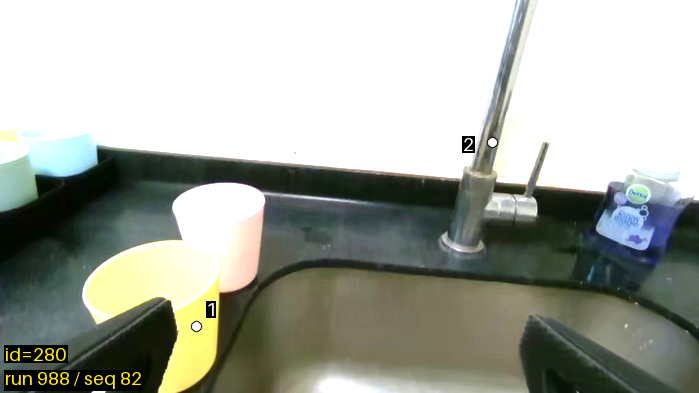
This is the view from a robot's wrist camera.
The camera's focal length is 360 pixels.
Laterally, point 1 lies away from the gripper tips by ten centimetres to the left.
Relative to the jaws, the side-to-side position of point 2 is fifteen centimetres to the right.
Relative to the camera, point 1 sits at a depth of twenty-two centimetres.
